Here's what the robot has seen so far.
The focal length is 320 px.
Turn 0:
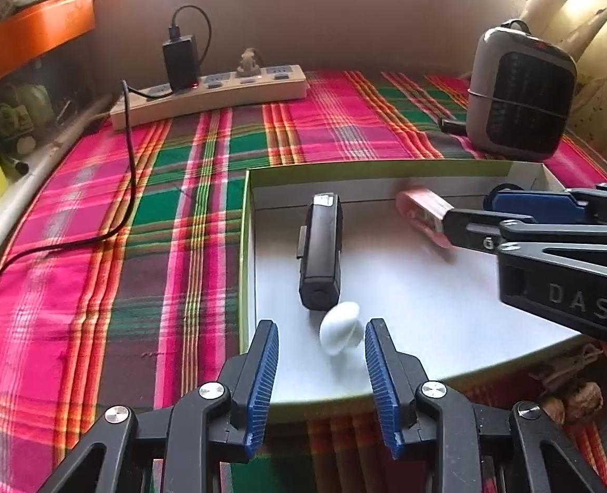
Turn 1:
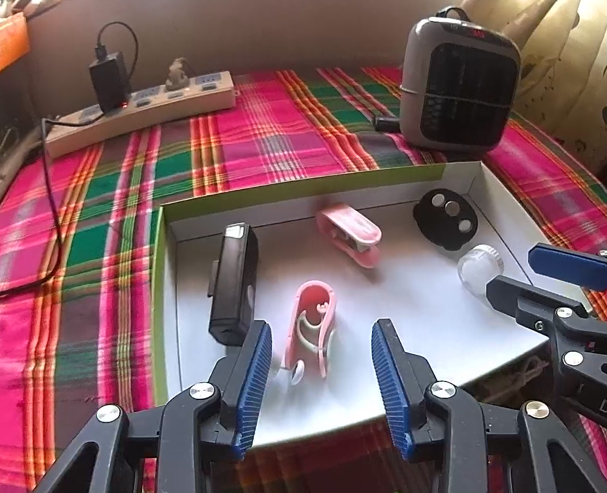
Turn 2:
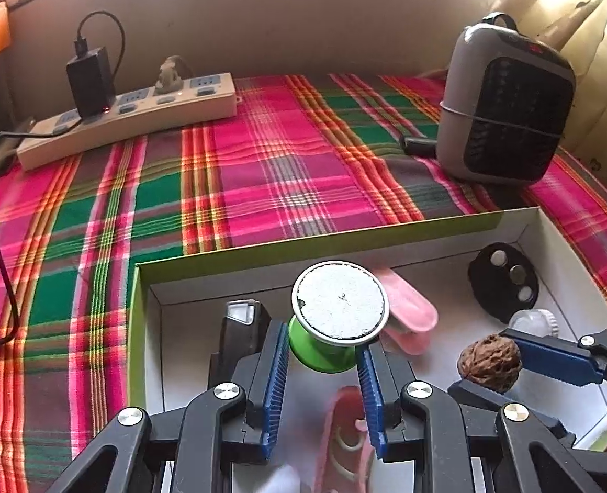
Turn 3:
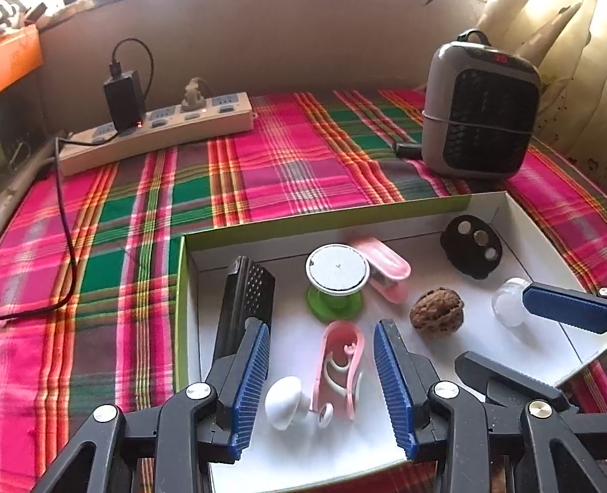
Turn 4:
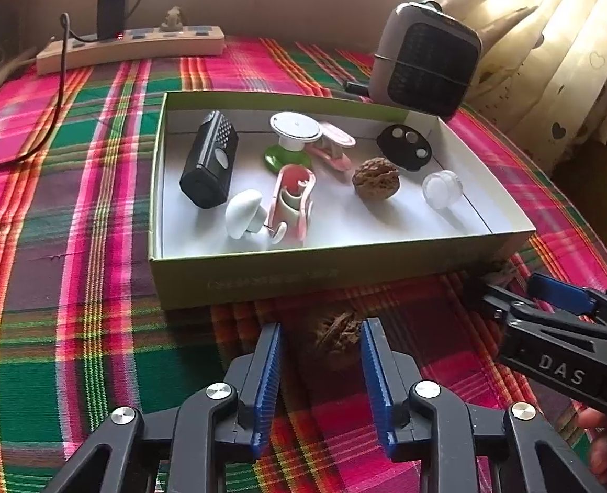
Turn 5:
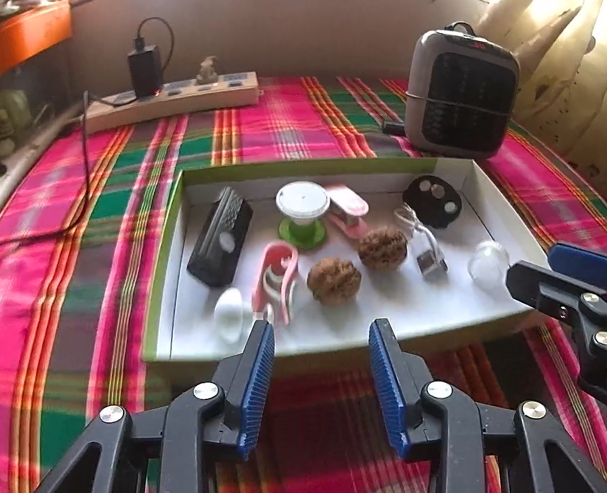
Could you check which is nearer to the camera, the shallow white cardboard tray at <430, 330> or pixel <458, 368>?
The shallow white cardboard tray at <430, 330>
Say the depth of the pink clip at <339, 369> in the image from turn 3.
15.0 centimetres
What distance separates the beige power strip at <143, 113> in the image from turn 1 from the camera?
32.1 centimetres
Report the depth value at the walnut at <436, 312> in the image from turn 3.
15.8 centimetres
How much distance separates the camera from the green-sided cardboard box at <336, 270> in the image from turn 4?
14.2 centimetres
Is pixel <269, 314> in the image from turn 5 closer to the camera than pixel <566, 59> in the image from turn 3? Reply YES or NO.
YES
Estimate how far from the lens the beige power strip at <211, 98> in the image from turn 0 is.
34.8 centimetres
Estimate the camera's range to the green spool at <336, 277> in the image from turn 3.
16.7 centimetres
